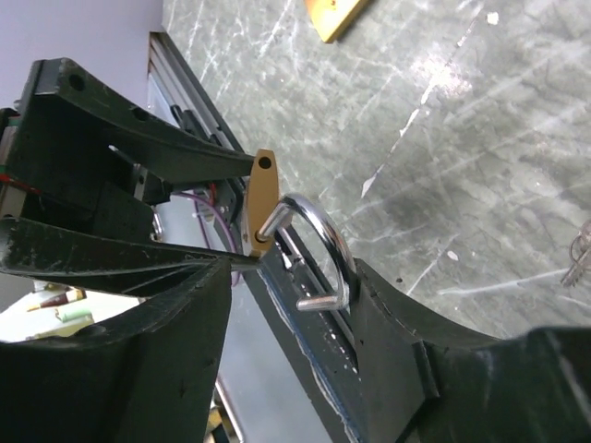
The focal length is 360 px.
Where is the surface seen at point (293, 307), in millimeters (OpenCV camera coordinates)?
(-11, 105, 432)

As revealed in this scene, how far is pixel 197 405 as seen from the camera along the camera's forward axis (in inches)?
3.86

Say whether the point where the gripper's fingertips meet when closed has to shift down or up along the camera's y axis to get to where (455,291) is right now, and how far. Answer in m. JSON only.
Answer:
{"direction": "down", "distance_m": 0.031}

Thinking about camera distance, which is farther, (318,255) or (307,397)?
(307,397)

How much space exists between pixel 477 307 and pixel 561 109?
12.8 cm

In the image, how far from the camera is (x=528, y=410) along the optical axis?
34 mm

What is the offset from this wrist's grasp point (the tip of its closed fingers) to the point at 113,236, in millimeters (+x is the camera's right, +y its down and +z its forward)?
(-103, -9, 57)

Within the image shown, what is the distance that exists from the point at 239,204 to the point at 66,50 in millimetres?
414

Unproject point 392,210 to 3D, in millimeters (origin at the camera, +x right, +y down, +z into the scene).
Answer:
(70, -7, 280)

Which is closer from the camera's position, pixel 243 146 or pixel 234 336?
pixel 243 146

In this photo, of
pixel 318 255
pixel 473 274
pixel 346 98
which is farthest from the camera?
pixel 318 255

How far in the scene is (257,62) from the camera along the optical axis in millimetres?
391

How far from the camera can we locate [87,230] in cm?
19.2

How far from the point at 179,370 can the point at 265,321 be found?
428 millimetres

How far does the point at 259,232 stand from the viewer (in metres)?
0.190

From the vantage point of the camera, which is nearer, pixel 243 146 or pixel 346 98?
pixel 346 98

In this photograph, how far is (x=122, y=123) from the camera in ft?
0.609

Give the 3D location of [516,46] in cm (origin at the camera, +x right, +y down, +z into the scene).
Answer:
(11.2, -9.1, 18.8)

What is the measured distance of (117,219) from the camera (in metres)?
0.211

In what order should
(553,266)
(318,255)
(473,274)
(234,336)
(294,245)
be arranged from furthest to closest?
(234,336) → (294,245) → (318,255) → (473,274) → (553,266)

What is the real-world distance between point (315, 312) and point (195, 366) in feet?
1.012

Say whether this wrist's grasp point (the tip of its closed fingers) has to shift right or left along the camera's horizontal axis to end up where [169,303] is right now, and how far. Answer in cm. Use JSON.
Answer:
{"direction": "left", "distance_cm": 2.9}

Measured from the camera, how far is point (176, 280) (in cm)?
20.2

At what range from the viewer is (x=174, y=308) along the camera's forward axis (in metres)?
0.090

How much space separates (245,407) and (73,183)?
23.23 inches

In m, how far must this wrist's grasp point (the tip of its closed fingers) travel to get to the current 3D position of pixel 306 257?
0.253
